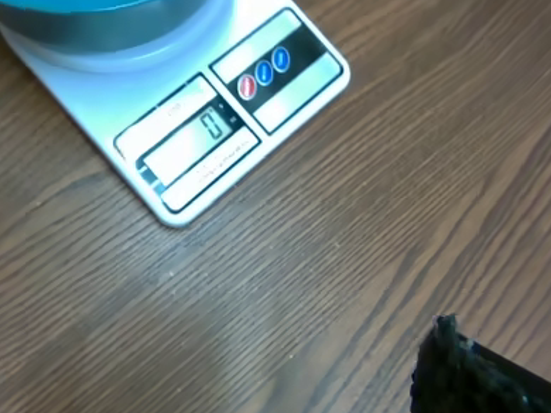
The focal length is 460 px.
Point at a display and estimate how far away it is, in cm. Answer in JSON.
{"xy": [204, 130], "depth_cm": 26.5}
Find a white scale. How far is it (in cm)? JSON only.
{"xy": [188, 102], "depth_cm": 26.6}
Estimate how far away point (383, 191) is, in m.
0.281
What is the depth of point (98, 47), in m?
0.232
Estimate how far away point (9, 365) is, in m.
0.241
